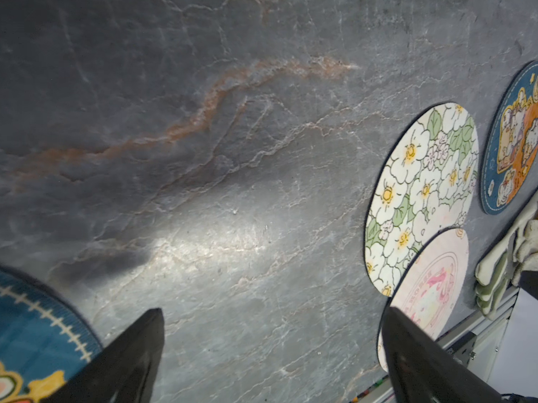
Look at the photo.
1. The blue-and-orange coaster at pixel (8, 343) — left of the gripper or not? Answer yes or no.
yes
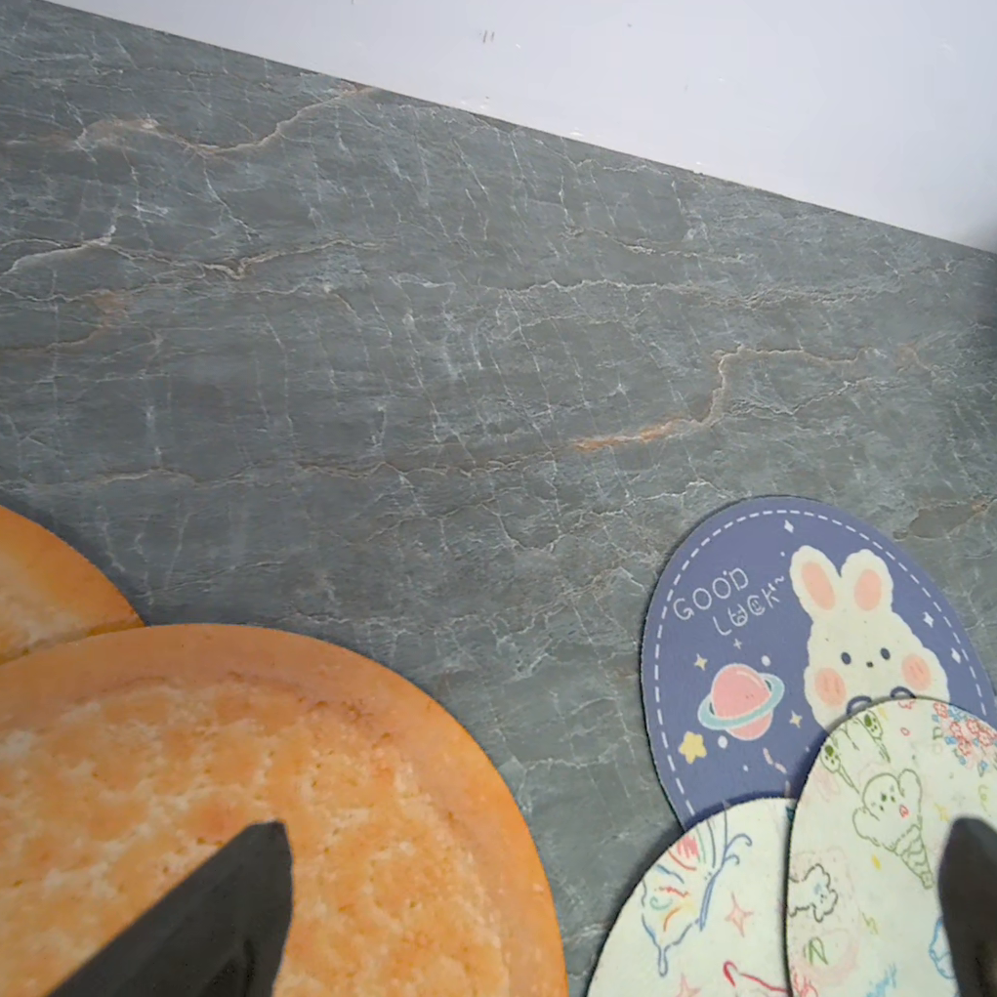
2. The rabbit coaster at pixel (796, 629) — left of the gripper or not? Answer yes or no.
no
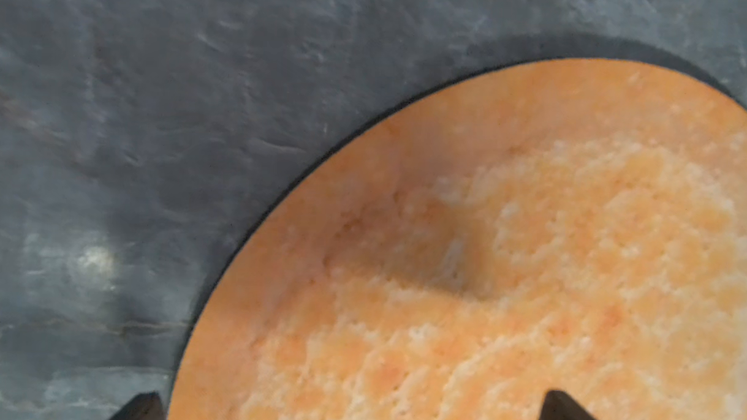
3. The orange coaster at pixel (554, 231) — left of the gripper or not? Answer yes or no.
no
